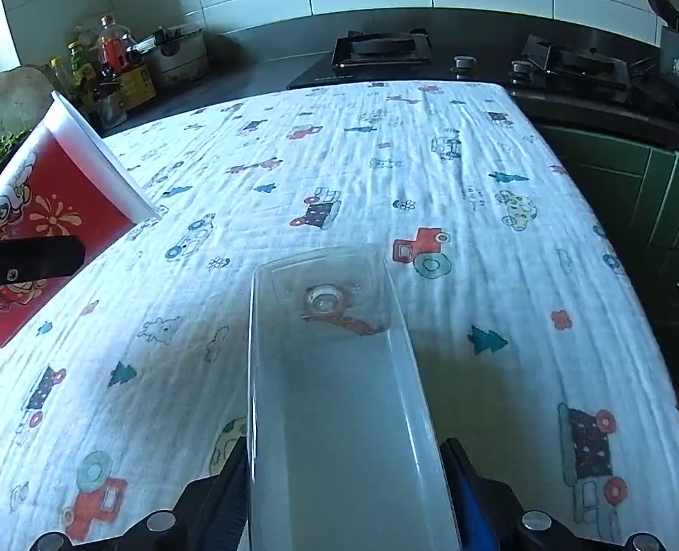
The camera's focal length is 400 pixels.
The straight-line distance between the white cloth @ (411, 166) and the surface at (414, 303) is 154 mm.
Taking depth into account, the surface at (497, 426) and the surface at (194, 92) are 940 mm apart.
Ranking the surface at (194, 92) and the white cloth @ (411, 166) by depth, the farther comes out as the surface at (194, 92).
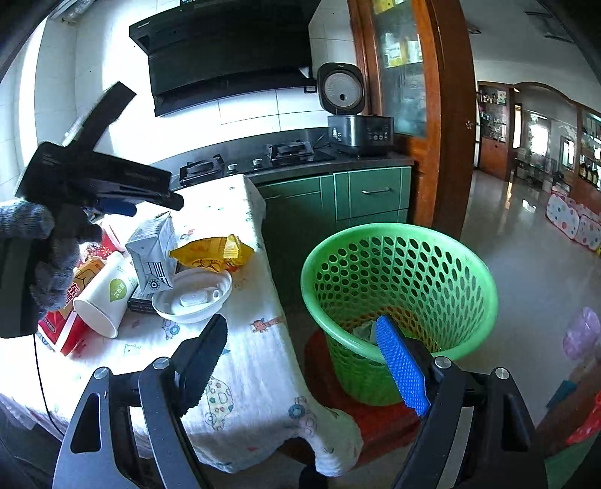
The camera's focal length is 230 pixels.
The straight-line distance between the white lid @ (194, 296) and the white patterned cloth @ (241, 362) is 101 mm.
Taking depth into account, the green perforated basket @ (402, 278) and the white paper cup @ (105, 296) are 460 mm apart.
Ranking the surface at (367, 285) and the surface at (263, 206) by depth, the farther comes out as the surface at (263, 206).
